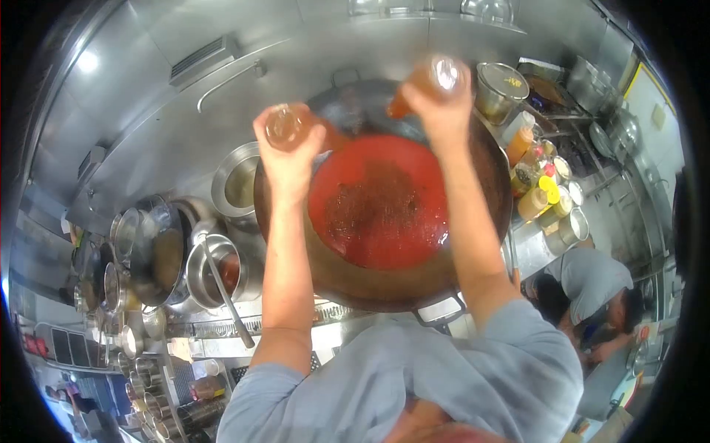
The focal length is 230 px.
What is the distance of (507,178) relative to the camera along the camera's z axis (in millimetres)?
472

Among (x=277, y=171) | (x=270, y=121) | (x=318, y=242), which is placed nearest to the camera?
(x=270, y=121)

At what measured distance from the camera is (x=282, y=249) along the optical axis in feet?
1.063

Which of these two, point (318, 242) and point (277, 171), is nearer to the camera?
point (277, 171)

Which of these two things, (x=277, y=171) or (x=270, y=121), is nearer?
(x=270, y=121)

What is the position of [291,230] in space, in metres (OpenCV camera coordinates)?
(-0.078, 0.010, 0.328)

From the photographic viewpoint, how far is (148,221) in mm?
757

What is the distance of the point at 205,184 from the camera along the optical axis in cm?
109.9

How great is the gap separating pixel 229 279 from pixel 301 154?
71.2 cm

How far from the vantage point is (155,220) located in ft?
2.503

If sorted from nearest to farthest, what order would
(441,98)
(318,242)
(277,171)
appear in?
(441,98) < (277,171) < (318,242)

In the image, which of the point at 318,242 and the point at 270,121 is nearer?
the point at 270,121

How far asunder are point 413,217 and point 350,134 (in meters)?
0.332

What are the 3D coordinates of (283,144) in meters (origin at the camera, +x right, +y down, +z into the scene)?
(-0.077, -0.101, 0.267)

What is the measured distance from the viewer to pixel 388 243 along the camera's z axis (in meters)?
0.575

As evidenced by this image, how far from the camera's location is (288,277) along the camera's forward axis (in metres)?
0.322

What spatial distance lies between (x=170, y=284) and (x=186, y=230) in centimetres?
24.2

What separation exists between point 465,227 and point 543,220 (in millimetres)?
676

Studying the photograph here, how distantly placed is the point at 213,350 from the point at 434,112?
0.968 metres

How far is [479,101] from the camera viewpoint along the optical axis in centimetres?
77.6

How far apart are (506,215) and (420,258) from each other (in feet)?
0.816

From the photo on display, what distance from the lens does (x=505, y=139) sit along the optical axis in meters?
0.732

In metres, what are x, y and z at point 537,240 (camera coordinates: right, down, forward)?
(0.714, 0.063, 0.612)
